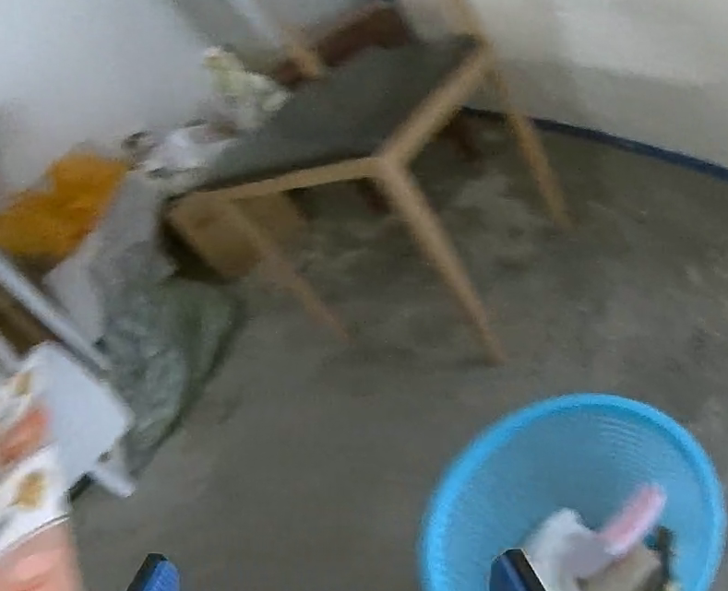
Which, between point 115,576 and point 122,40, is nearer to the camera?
point 115,576

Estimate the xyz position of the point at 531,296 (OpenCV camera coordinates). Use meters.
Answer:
(0.280, -0.006, 0.926)

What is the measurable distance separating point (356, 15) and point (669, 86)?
675mm

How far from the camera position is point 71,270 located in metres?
1.567

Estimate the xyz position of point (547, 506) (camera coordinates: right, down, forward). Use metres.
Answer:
(0.195, 0.212, 0.541)

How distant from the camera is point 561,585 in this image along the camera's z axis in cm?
48.0

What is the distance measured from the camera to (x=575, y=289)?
2.907ft

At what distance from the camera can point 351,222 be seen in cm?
143.1

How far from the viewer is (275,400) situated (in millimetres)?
1060

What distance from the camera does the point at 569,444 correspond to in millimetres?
511

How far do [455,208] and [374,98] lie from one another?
0.521m

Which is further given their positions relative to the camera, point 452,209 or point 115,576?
point 452,209

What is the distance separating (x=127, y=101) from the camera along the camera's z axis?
76.62 inches

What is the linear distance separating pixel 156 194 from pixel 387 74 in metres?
0.809

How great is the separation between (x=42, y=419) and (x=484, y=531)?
0.419m

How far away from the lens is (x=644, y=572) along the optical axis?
0.431 metres

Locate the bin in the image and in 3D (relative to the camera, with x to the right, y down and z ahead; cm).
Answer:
(571, 518), at (22.1, 22.3, 53.2)

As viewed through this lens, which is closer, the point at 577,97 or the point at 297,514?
the point at 297,514
